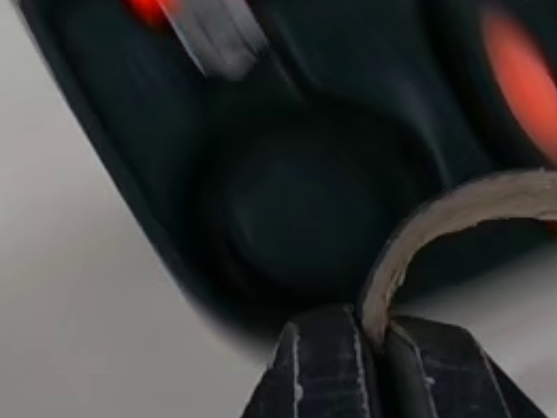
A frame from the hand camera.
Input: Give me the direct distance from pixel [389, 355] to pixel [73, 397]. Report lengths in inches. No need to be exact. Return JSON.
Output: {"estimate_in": 4}
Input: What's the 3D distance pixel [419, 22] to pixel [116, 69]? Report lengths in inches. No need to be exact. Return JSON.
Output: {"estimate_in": 3}
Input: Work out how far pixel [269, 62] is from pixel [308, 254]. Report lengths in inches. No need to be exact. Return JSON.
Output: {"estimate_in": 2}
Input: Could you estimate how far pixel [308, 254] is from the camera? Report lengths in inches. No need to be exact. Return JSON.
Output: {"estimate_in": 7}
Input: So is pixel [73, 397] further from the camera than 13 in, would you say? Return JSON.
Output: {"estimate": false}
